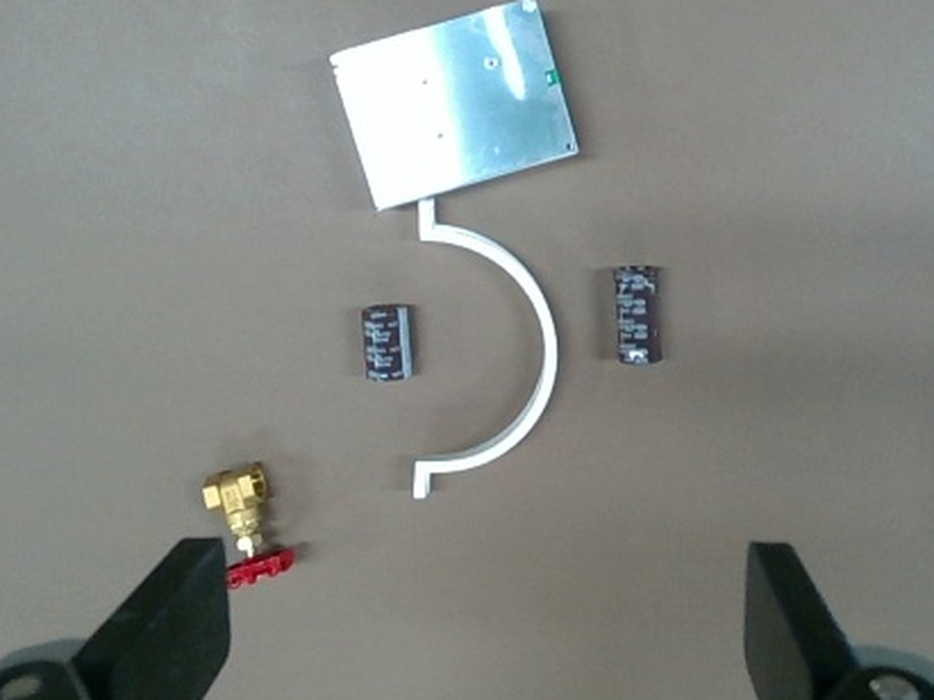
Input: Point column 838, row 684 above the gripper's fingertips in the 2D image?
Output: no
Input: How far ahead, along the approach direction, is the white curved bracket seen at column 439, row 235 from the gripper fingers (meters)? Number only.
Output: 0.402
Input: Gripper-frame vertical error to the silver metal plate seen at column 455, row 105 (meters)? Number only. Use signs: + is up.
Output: 0.121
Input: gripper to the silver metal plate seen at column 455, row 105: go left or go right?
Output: left
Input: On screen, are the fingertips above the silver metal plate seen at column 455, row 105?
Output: no
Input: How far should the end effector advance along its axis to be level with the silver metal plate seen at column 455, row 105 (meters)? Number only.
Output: 0.385
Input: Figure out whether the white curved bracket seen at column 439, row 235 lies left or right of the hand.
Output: left
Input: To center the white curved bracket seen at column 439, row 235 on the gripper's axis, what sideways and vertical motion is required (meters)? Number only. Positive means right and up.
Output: -0.055, 0.041
